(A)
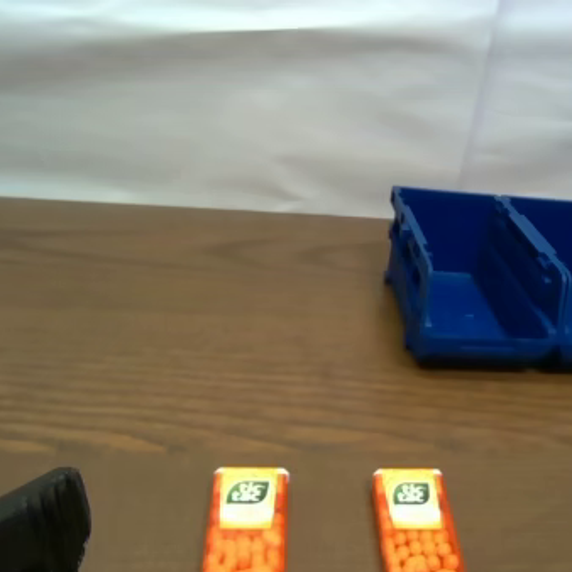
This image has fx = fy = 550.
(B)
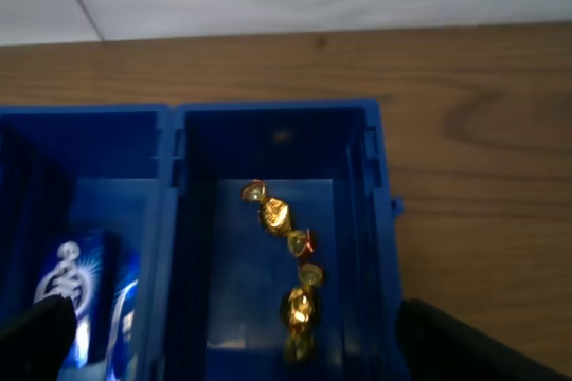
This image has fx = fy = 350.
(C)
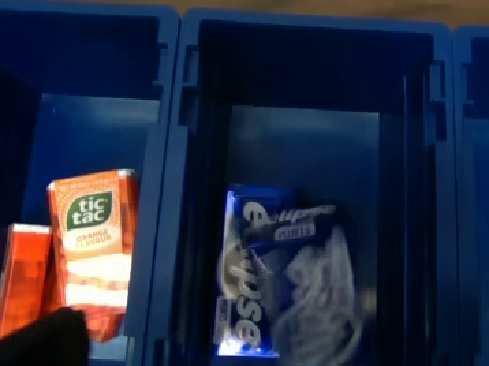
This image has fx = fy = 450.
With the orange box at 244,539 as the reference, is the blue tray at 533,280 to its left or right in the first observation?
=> right
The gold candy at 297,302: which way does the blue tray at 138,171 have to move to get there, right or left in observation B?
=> right
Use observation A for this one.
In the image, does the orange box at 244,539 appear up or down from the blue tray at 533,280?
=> down
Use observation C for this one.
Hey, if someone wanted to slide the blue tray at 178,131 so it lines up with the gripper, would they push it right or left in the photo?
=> right
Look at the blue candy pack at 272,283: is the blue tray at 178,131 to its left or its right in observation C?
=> left
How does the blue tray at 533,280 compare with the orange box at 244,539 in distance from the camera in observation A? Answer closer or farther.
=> farther
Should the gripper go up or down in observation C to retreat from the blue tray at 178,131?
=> down
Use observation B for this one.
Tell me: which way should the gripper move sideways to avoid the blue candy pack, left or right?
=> right
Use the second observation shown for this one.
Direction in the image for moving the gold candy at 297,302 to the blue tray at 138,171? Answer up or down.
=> up
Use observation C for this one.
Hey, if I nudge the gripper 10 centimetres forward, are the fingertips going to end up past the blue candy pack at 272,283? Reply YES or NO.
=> YES
